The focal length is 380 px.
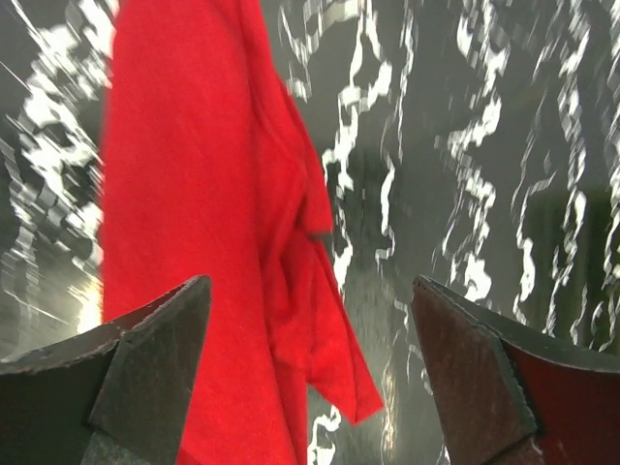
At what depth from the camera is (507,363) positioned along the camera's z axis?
0.078 m

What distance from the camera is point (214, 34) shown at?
27.5cm

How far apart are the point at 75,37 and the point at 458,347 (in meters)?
0.321

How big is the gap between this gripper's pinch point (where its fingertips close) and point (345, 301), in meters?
0.167

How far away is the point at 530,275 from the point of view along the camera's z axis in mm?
347

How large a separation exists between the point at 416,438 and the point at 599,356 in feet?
0.960

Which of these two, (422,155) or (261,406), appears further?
(422,155)

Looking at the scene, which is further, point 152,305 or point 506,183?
point 506,183

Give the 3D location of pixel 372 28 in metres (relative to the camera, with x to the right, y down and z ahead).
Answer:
(0.049, -0.175, 0.317)

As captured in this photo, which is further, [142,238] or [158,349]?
[142,238]

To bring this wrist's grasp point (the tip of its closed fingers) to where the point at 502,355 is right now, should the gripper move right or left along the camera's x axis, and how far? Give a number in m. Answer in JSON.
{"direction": "right", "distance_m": 0.042}

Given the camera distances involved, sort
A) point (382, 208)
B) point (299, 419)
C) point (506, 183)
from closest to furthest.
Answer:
point (299, 419)
point (382, 208)
point (506, 183)

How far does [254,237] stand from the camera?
0.921ft

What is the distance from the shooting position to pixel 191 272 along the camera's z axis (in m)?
0.268

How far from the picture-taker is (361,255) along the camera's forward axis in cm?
31.4

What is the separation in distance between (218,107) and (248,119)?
23 mm

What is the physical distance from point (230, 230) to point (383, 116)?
15.9cm

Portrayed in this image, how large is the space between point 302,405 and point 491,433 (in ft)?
0.742

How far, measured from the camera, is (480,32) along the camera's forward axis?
1.111 feet

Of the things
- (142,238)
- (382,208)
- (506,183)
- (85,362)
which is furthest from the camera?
(506,183)

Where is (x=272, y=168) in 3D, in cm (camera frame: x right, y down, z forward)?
(-3.1, -5.2, 28.9)

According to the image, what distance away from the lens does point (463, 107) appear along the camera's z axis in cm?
33.4

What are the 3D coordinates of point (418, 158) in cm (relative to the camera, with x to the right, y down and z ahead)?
(8.9, -6.7, 32.5)

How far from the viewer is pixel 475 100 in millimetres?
337

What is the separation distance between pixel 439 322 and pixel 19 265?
28.4 centimetres

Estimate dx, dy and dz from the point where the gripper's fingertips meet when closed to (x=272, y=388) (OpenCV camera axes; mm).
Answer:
(-28, 91, 124)

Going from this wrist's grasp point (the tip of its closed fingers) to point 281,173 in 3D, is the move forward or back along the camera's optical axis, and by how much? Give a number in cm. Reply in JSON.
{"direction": "forward", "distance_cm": 14.0}
